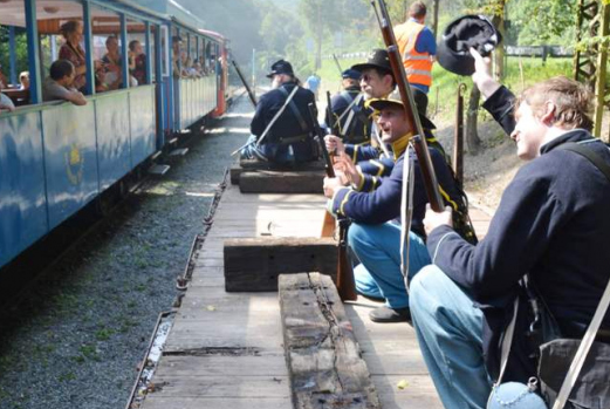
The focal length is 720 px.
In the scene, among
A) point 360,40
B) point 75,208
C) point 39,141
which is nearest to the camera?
point 39,141

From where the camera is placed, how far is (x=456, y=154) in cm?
552

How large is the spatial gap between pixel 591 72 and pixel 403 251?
22.6 ft

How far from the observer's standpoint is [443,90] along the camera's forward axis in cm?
2457

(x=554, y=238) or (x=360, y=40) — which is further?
(x=360, y=40)

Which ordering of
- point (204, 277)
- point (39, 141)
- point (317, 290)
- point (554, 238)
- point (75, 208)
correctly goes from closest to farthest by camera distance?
point (554, 238) → point (317, 290) → point (204, 277) → point (39, 141) → point (75, 208)

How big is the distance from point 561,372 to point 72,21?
7.35 m

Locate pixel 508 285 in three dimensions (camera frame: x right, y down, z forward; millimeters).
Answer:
(668, 265, 2400)

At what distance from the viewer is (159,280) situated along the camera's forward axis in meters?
7.08

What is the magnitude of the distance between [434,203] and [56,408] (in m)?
2.83

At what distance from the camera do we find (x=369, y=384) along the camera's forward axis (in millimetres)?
2858

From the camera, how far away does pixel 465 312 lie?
2634 millimetres

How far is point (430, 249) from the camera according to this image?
9.12 ft

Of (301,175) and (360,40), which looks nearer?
(301,175)

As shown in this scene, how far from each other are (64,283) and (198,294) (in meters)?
2.77

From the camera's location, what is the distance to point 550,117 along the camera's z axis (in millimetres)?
2500

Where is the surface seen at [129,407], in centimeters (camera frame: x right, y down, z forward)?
(-77, 89, 316)

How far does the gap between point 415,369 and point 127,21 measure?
8359mm

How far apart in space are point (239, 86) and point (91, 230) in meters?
46.4

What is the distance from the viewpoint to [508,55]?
24.5 metres

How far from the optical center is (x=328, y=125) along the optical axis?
8041mm

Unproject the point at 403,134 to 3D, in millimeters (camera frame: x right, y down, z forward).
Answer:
(554, -397, 4100)

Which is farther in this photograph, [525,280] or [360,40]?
[360,40]
